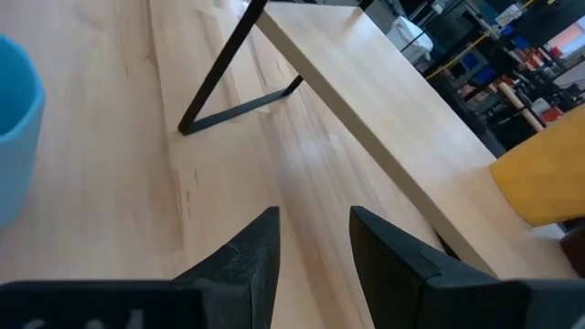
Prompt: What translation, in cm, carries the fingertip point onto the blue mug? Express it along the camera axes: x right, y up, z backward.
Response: -14.3, 5.9, -3.6

